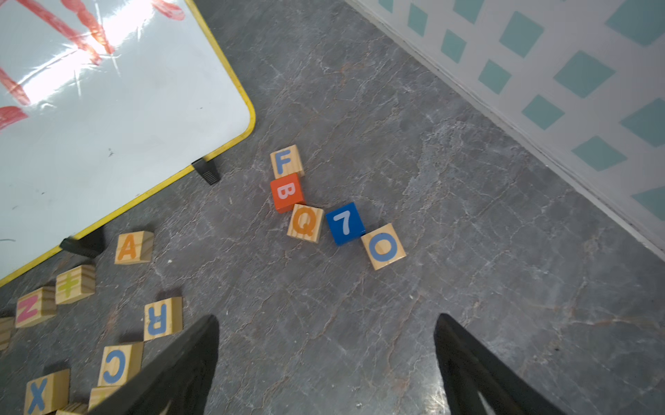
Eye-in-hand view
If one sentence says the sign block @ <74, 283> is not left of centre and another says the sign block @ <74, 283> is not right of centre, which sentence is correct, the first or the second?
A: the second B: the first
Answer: A
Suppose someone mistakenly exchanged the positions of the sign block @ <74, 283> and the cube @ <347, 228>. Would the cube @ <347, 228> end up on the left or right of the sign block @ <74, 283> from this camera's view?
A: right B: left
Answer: B
